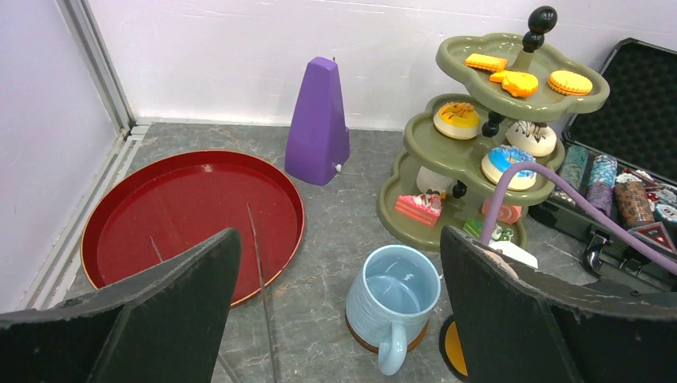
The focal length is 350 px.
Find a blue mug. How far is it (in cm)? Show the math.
Pixel: (393, 294)
Endpoints: (366, 343), (419, 252)
Size in pixels = √((419 - 366)² + (343 - 252)²) = 105 px
Real size ≈ 12.5 cm
Distance from the camera = focal length × real size / size in pixels = 350 × 12.5 / 105 = 41.7 cm
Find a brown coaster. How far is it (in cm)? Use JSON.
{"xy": [365, 345], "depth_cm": 41.5}
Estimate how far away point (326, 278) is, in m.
0.483
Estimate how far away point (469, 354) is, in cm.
11.5
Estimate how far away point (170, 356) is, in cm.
8.8
